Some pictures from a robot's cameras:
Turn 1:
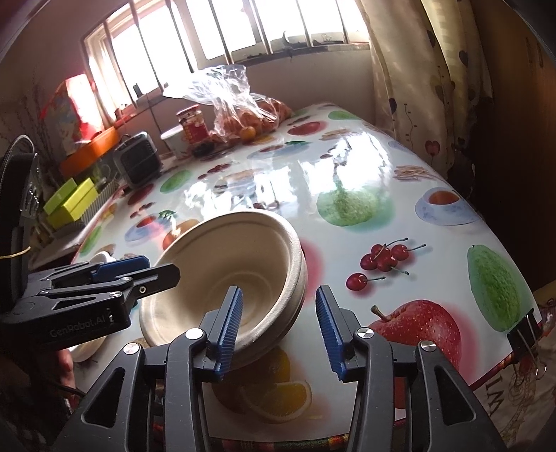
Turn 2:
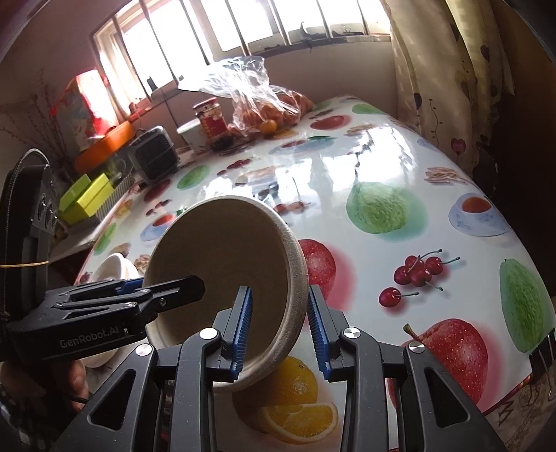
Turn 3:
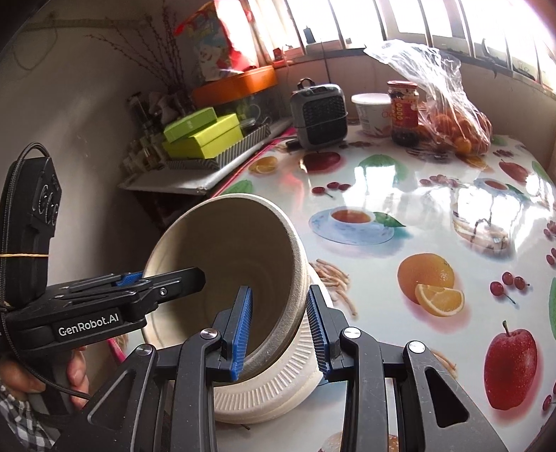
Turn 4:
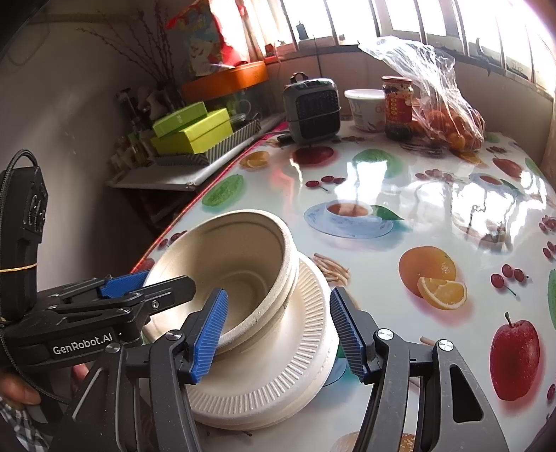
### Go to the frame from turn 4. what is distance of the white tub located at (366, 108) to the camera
39.5 centimetres

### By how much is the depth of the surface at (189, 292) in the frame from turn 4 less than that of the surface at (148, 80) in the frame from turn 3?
64.9 centimetres

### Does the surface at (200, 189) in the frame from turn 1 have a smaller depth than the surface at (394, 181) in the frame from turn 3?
Nope

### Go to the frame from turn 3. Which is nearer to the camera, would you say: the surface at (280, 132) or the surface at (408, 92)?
The surface at (408, 92)

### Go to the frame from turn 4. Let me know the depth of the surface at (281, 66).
60.3 centimetres

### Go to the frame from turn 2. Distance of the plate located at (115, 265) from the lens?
25.2 centimetres

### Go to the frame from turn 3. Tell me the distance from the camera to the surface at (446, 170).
28.4 centimetres

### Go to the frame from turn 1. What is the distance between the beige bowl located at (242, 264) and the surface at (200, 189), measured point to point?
24.0 centimetres

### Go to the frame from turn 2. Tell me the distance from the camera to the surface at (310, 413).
10.4 centimetres

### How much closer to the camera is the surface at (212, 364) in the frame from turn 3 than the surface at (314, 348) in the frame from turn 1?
7.7 centimetres

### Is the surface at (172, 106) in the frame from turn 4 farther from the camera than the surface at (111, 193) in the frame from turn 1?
Yep

